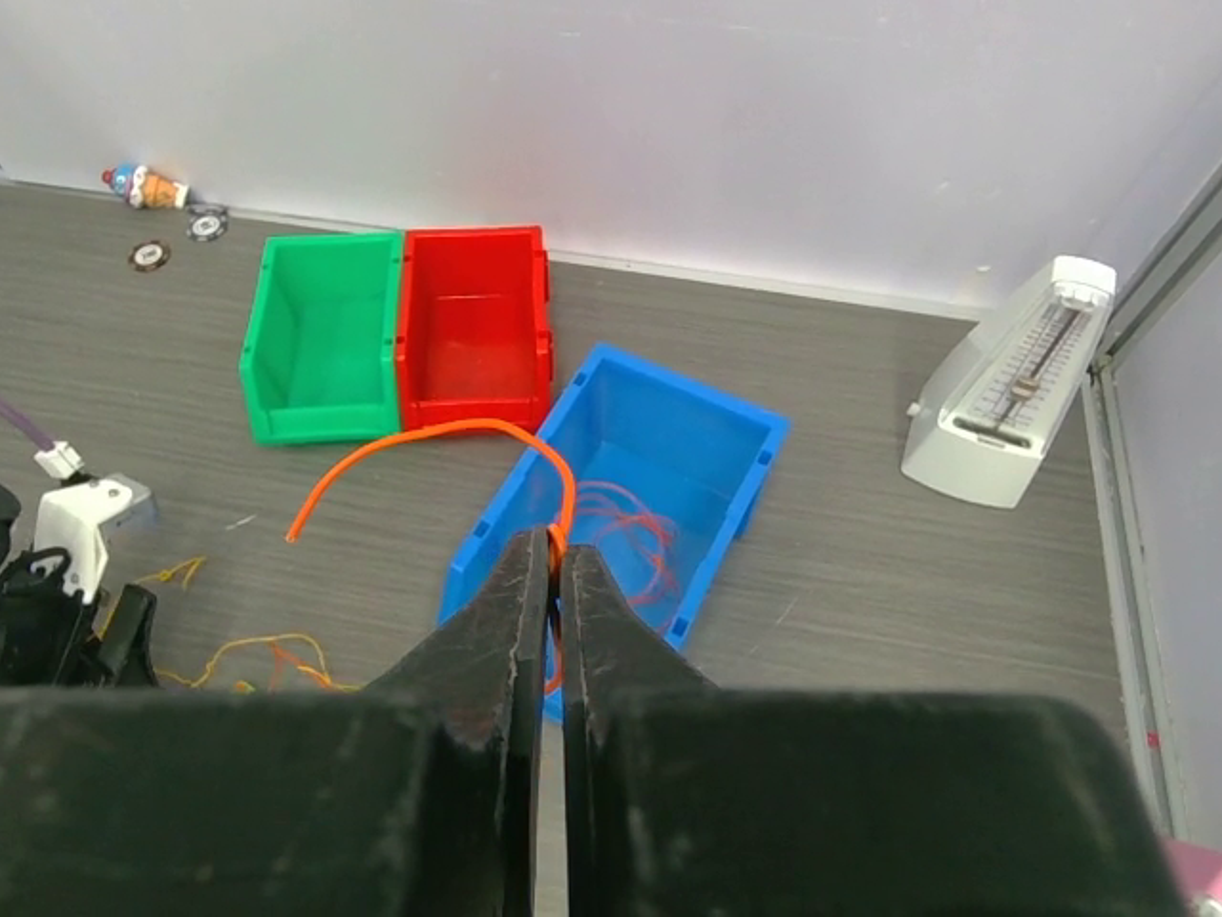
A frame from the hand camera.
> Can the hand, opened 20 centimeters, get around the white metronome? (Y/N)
Y
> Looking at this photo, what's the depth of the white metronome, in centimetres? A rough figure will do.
Looks like 60 centimeters.
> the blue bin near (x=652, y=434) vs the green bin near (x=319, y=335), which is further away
I'd go with the green bin.
